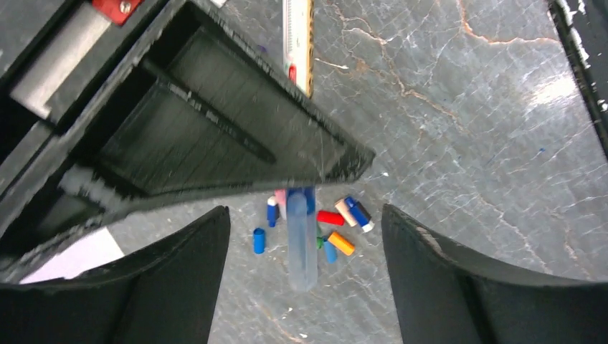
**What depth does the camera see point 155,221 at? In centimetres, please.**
around 50.5 centimetres

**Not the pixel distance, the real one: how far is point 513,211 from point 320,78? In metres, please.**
around 0.213 metres

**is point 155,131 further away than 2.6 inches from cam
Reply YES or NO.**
YES

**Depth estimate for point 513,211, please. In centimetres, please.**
around 27.1 centimetres

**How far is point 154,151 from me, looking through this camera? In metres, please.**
around 0.096 metres

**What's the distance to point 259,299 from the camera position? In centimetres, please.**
around 46.4 centimetres

